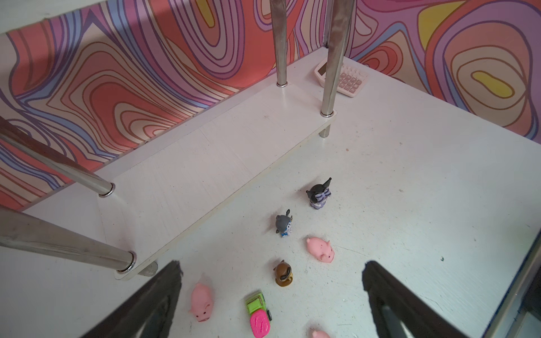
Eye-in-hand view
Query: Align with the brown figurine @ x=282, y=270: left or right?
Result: Right.
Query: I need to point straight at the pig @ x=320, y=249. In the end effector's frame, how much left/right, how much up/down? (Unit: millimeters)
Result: 81 millimeters right, 171 millimeters down.
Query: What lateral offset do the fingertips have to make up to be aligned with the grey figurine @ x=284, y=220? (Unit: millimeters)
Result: 23 millimeters right.
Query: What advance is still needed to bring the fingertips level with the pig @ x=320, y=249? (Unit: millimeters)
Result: About 160 millimeters.
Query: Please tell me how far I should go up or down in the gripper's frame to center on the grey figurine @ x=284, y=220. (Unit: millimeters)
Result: 142 millimeters down.
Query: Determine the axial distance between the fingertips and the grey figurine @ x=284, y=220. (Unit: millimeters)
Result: About 194 millimeters.
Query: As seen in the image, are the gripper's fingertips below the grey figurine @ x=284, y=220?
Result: Yes.
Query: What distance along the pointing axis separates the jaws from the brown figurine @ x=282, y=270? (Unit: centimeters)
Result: About 12.8 centimeters.
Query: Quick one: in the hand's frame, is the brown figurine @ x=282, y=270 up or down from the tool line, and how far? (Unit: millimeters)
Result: 176 millimeters down.
